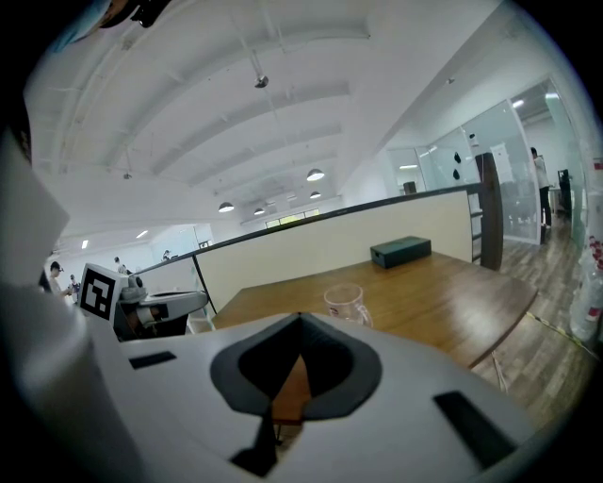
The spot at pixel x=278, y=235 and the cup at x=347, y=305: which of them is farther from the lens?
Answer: the spot at pixel x=278, y=235
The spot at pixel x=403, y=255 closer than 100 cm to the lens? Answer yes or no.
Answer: yes
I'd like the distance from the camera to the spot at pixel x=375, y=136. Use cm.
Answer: 220.6 cm
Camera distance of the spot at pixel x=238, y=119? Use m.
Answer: 2.454 m
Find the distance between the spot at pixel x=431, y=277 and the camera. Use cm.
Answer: 35.8 cm
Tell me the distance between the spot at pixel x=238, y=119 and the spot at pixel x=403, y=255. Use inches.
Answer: 153.3 in
